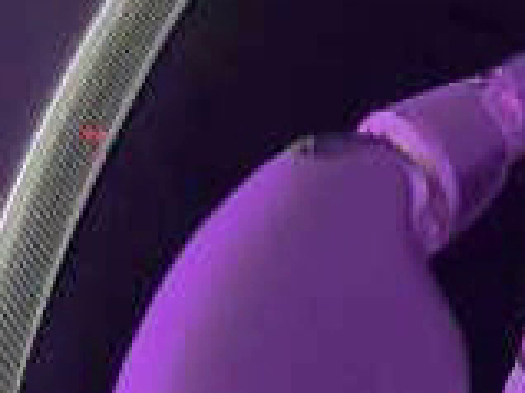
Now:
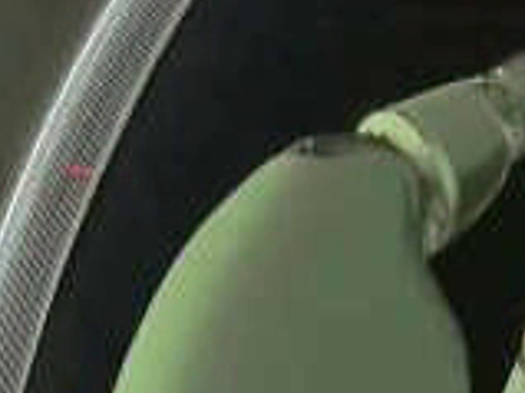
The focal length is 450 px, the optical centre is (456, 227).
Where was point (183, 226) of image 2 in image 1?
[195, 190]
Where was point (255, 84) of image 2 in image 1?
[270, 55]
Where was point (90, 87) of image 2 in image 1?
[106, 51]
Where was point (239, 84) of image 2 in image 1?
[254, 54]
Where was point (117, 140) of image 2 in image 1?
[131, 104]
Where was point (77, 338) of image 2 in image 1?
[86, 297]
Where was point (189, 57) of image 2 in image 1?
[205, 26]
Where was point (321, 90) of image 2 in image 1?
[336, 64]
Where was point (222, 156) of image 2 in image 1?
[236, 124]
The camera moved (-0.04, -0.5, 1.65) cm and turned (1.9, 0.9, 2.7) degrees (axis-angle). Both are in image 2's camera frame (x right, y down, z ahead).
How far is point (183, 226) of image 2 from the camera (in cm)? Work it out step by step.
In image 1: (195, 190)
Lens distortion: too large to triangulate
Depth ≈ 81.3 cm
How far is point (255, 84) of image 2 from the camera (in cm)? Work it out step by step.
In image 1: (270, 55)
Lens distortion: too large to triangulate
Depth ≈ 91.1 cm
